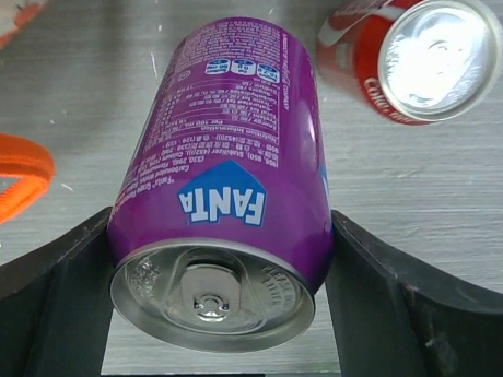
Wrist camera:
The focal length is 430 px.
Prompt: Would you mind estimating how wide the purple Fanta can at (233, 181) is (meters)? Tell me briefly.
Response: Somewhere near 0.059 m.

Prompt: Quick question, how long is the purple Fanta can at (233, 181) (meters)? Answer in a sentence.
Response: I'd guess 0.115 m.

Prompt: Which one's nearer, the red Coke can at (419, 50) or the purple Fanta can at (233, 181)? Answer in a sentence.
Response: The closer one is the purple Fanta can.

